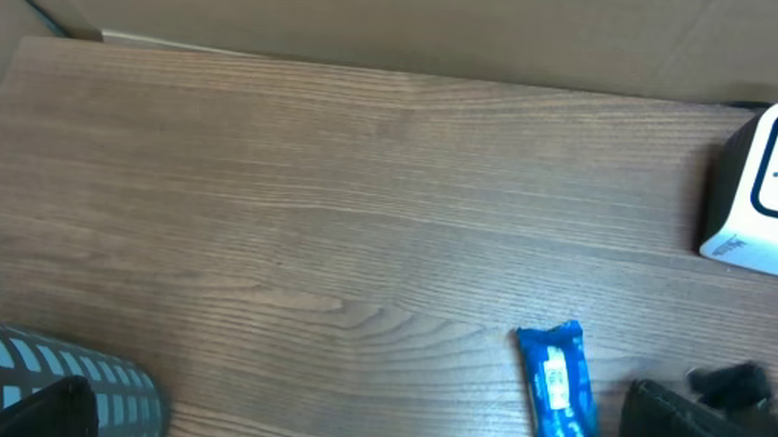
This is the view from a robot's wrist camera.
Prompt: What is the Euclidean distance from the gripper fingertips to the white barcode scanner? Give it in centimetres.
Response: 44.9

